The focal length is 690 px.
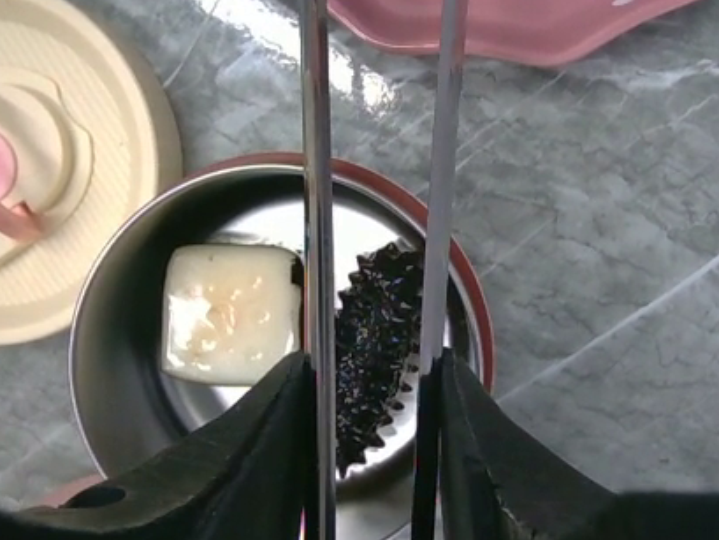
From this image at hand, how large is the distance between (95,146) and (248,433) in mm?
158

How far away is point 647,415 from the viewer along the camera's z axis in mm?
229

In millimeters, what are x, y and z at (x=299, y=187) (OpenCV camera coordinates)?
(-18, -25, 216)

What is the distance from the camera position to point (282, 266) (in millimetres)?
206

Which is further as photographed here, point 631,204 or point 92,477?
point 92,477

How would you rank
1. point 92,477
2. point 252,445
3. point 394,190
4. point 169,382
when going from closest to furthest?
point 252,445 → point 394,190 → point 169,382 → point 92,477

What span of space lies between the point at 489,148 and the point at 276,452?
0.514ft

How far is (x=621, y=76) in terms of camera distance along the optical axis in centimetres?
22.0

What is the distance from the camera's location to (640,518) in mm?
32

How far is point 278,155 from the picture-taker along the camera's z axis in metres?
0.183

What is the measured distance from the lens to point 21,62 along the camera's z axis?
22.4cm

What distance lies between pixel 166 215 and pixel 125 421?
0.061 m

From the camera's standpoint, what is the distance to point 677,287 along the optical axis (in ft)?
0.735

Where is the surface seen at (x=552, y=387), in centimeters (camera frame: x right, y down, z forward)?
(6.6, 4.0, 23.1)

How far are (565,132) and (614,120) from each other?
0.054 ft

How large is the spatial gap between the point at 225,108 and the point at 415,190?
2.70 inches

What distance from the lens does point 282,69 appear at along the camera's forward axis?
9.05 inches

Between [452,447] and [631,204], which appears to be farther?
[631,204]

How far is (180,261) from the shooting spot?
0.681 ft

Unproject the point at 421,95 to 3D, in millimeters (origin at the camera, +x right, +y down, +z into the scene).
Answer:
(20, -57, 227)

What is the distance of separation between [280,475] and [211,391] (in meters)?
0.145

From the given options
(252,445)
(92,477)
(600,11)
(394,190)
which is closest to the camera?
(252,445)

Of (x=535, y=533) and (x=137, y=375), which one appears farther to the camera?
(x=137, y=375)
